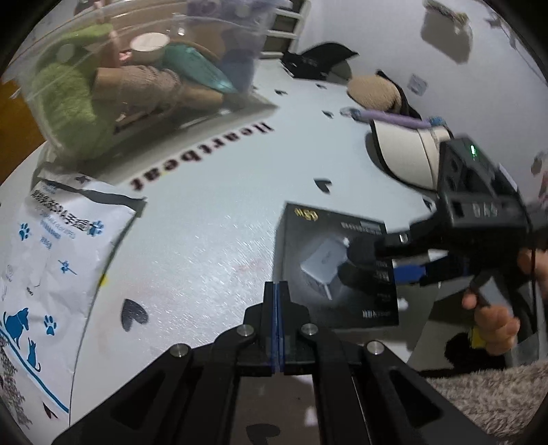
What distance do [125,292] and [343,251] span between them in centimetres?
19.1

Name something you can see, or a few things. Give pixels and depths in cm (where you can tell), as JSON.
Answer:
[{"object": "white pouch", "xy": [51, 260]}, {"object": "cream visor", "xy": [407, 157], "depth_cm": 27.4}, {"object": "black box", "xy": [328, 260], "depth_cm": 15.1}, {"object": "green cloth", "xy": [64, 99]}, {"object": "white table", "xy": [205, 219], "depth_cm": 20.1}, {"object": "twine roll", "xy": [147, 86], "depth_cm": 16.4}]

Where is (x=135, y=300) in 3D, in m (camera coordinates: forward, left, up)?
(0.150, 0.120, -0.057)

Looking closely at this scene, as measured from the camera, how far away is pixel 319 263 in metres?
0.15

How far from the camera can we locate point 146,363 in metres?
0.13

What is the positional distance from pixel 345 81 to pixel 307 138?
473 millimetres

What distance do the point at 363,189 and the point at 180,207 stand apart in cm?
23.2

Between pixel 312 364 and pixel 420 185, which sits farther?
pixel 420 185

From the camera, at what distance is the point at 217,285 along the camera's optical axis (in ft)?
0.56

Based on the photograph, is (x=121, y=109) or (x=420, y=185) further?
(x=420, y=185)

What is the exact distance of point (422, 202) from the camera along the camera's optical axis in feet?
0.94

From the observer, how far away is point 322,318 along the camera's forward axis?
0.426ft

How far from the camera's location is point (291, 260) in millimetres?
147

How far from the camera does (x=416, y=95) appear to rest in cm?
40.7

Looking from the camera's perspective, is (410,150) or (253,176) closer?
(253,176)

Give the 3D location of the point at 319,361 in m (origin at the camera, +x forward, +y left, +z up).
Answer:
(0.061, -0.016, -0.043)

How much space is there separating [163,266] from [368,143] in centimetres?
37.6

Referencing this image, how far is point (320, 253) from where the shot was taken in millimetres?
153
